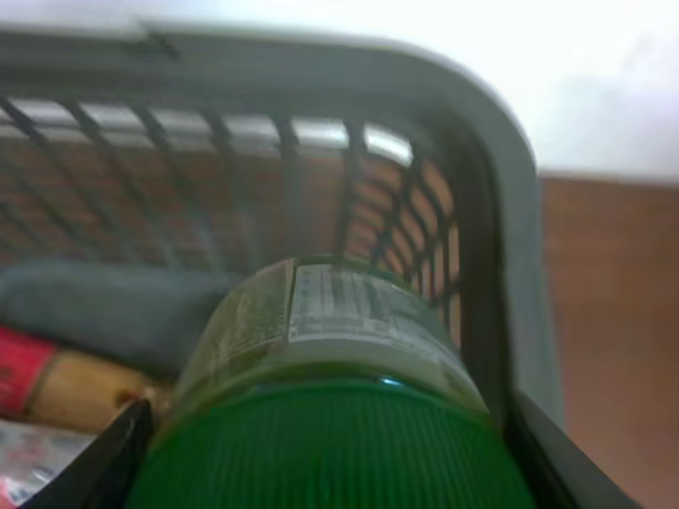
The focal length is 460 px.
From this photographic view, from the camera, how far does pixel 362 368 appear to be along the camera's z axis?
0.236 feet

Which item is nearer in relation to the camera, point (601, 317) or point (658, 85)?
point (658, 85)

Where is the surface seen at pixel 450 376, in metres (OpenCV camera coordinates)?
(0.020, 0.022, 0.081)

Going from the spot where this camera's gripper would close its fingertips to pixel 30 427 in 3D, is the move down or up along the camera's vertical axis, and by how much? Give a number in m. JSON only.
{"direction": "down", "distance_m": 0.090}

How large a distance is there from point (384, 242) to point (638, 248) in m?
0.337

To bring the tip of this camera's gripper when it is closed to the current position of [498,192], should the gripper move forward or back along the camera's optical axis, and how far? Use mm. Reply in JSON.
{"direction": "forward", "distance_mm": 92}

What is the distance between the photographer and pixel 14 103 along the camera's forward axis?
23.3 cm

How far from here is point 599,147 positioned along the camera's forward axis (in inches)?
18.63

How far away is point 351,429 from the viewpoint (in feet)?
0.205

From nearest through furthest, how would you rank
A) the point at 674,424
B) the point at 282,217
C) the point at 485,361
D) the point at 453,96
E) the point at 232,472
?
the point at 232,472 < the point at 485,361 < the point at 453,96 < the point at 282,217 < the point at 674,424

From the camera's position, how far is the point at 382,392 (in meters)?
0.068

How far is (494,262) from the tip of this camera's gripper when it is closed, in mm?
111

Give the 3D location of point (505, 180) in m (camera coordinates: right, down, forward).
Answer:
(0.069, -0.031, 0.188)

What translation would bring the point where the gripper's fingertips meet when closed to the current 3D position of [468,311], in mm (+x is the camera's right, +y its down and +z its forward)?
(55, -10, 103)

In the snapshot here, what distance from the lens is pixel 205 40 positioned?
20.8 centimetres

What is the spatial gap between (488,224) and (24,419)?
365 millimetres

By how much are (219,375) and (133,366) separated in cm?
36.6

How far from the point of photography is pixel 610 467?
1.321ft

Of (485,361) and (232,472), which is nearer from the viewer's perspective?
(232,472)

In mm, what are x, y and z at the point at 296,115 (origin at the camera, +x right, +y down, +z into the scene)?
(-21, -70, 230)

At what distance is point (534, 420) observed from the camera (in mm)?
75

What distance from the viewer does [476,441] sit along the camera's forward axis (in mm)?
70

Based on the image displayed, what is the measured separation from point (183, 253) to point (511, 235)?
11.50 inches

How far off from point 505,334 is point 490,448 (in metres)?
0.107

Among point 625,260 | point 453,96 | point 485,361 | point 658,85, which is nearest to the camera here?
point 485,361

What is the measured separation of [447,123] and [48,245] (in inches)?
13.90

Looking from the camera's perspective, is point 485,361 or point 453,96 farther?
point 453,96
